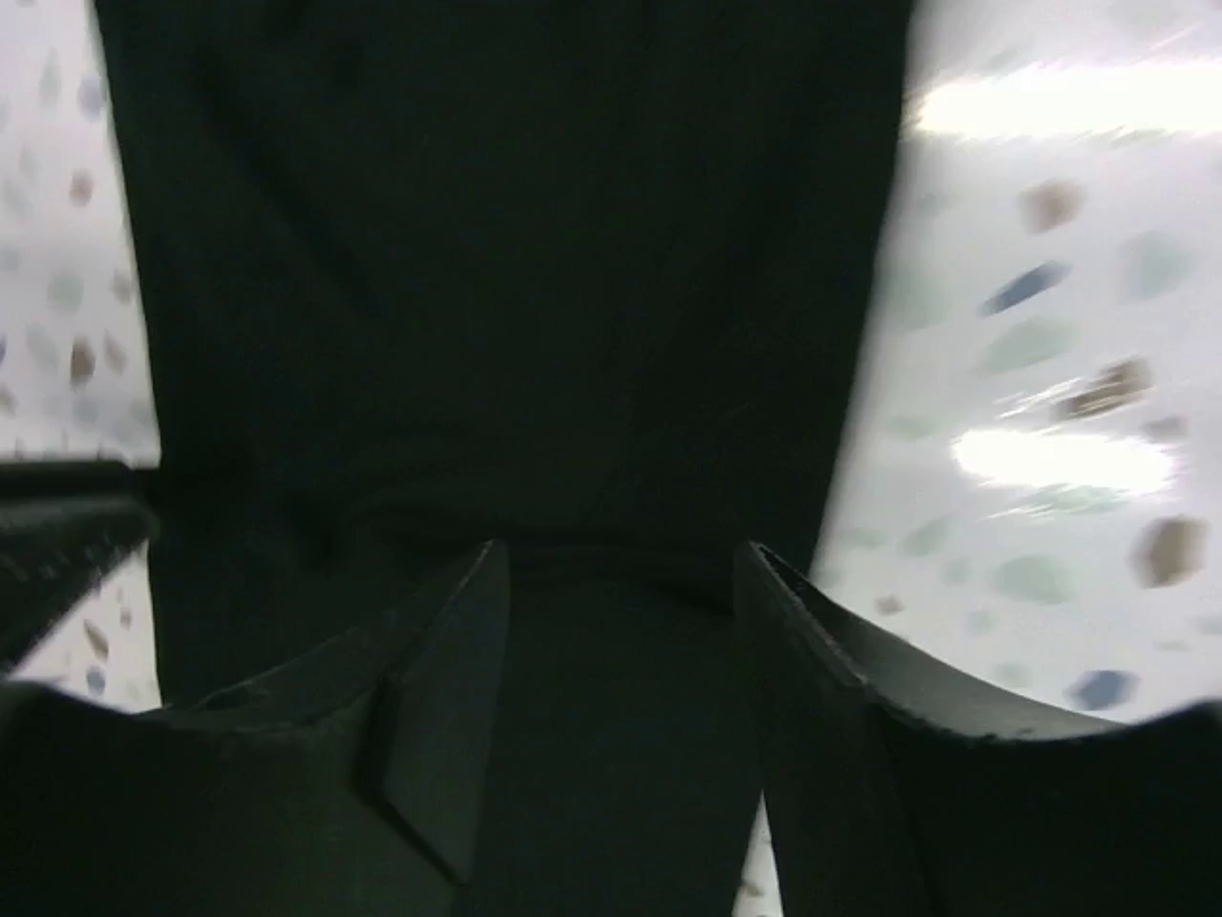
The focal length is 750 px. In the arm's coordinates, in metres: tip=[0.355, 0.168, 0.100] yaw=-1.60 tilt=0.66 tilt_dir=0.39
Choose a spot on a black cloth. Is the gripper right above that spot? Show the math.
Black cloth: at (510, 272)
Spot straight below the gripper: (703, 461)
Offset right in the image: about -0.058 m
Offset up in the image: about 0.053 m
Image right, in the arm's axes = (cos(yaw), sin(yaw)) = (cos(-1.60), sin(-1.60)) = (-0.029, -1.000)
Image up, in the arm's axes = (-sin(yaw), cos(yaw)) = (1.000, -0.029)
Move = offset right * image right + offset up * image up = -0.058 * (-0.029, -1.000) + 0.053 * (1.000, -0.029) = (0.055, 0.056) m
New position = tip + move = (0.355, 0.168) + (0.055, 0.056) = (0.410, 0.224) m
Distance to move = sqrt(0.055^2 + 0.056^2) = 0.078 m
Lined up (within 0.02 m)? 0.078 >= 0.02, so no
